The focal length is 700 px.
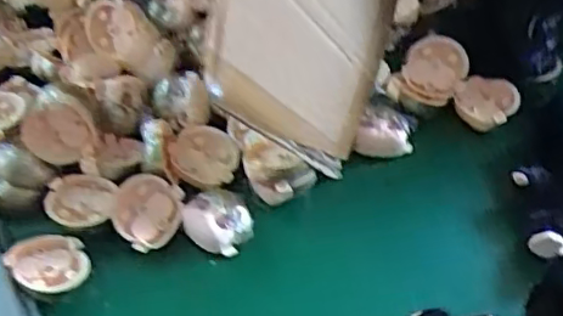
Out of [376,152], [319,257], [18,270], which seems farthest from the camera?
[376,152]

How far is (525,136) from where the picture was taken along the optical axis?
21.28 inches

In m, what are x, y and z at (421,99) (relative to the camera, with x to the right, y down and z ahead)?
(0.113, -0.048, 0.574)

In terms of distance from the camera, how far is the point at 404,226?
1.706ft

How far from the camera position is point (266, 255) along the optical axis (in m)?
0.49

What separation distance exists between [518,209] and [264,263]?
18.7 cm

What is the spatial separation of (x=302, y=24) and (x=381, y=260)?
17.8 cm

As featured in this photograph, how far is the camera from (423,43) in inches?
22.18

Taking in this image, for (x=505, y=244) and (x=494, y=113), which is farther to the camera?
(x=494, y=113)

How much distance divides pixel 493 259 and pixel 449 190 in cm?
6.2

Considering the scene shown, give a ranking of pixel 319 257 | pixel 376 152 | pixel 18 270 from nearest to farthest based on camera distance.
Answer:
pixel 18 270, pixel 319 257, pixel 376 152

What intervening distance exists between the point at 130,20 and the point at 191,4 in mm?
57

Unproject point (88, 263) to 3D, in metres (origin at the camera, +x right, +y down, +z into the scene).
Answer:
(-0.130, 0.071, 0.468)

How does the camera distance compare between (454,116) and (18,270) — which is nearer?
(18,270)

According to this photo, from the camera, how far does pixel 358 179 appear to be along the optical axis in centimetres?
54.5

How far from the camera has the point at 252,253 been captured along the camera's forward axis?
1.619 feet

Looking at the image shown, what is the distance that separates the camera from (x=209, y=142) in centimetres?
53.1

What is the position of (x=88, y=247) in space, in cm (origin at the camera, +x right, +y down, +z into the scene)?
(-13.2, 6.1, 47.5)

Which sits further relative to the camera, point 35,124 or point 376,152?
point 376,152

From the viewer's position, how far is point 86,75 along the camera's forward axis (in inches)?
20.68

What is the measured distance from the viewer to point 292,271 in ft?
1.62

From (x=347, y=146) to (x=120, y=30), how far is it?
20.4cm

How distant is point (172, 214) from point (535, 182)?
10.32 inches
